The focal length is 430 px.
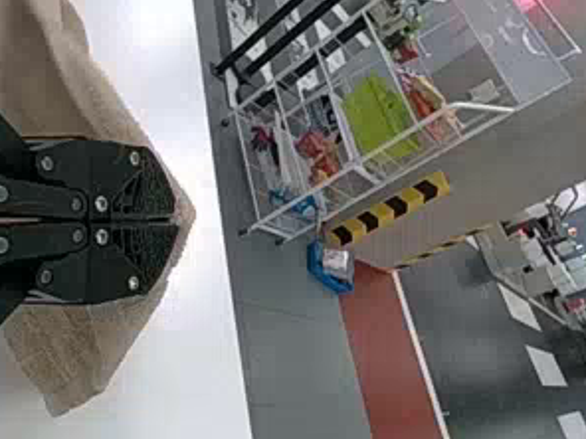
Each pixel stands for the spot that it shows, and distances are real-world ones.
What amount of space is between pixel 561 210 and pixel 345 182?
9507 mm

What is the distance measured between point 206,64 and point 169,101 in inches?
80.31

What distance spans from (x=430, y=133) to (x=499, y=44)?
1.735 ft

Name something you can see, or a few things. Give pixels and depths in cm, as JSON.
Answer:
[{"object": "towel", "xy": [64, 362], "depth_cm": 31.6}]

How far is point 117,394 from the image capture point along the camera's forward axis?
15.85 inches

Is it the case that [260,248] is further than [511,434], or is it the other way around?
[511,434]

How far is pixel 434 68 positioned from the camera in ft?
8.197

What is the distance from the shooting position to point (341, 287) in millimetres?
2387

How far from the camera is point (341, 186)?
6.737 feet

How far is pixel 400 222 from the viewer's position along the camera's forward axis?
8.484 ft

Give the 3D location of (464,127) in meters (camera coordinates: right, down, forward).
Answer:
(0.887, -0.477, 2.163)

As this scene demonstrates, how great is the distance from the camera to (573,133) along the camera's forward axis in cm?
206.6

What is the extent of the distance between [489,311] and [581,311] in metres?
7.760

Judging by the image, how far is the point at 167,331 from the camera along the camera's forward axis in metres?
0.474

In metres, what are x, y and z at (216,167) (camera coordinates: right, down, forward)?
(-0.369, -0.257, 2.134)

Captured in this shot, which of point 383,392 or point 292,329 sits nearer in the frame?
point 292,329

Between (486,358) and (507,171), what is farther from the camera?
(486,358)

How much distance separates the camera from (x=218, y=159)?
2.175 m
